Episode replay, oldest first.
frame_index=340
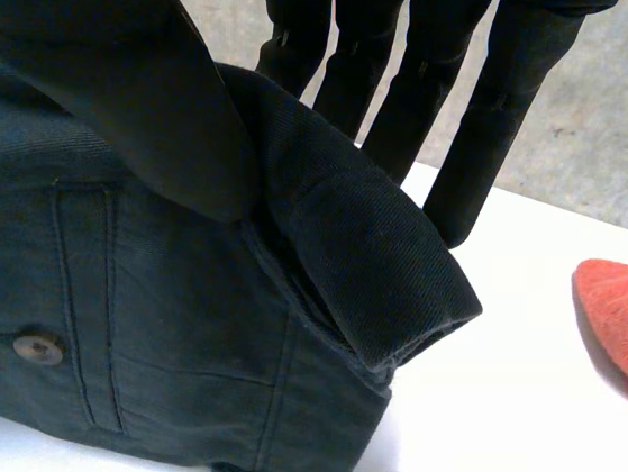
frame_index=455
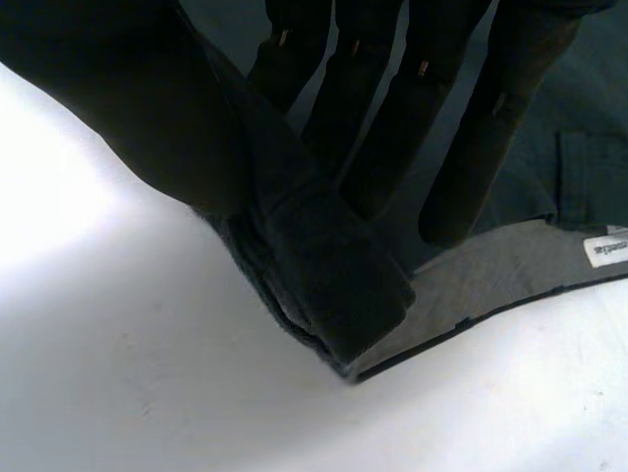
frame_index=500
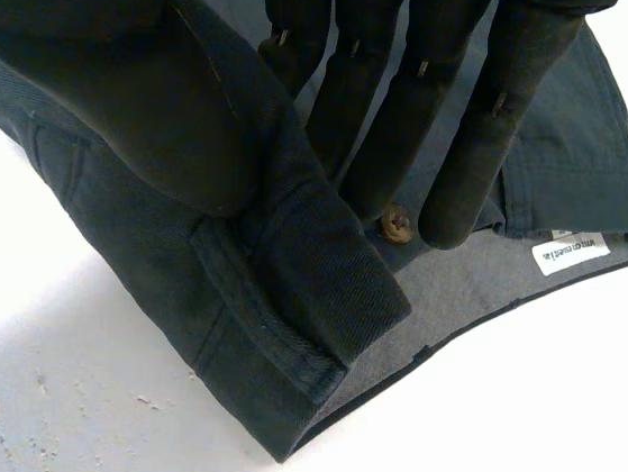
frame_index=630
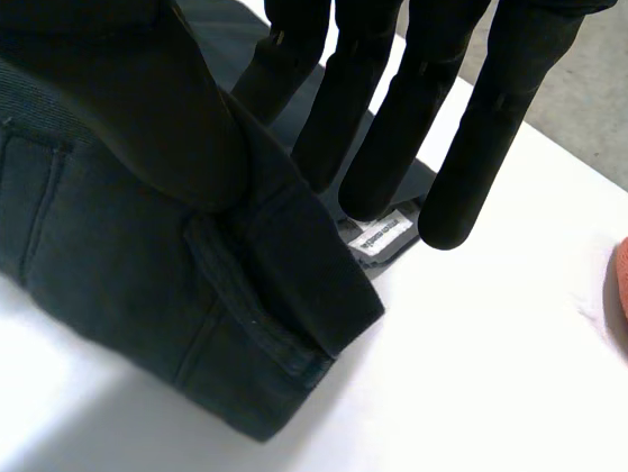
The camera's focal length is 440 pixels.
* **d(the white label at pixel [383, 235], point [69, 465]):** 0.213 metres
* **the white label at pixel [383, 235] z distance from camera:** 0.298 metres
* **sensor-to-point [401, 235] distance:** 0.306 metres
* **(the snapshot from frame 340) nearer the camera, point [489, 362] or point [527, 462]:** point [527, 462]
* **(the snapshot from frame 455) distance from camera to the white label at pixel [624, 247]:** 0.268 metres
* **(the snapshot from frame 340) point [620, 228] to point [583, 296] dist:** 0.333 metres
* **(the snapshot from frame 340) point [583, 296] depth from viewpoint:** 0.411 metres
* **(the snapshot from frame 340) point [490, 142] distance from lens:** 0.124 metres
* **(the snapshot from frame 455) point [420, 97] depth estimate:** 0.129 metres
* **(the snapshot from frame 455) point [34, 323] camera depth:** 0.157 metres
